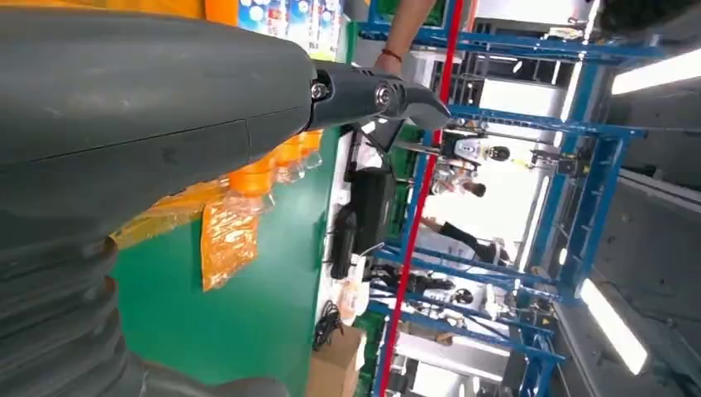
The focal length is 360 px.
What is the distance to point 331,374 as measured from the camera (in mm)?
968

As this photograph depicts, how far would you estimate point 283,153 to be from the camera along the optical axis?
17.82 inches

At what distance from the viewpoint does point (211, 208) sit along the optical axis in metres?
0.42

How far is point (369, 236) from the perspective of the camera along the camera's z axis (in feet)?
3.33

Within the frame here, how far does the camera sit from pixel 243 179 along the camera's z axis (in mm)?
393
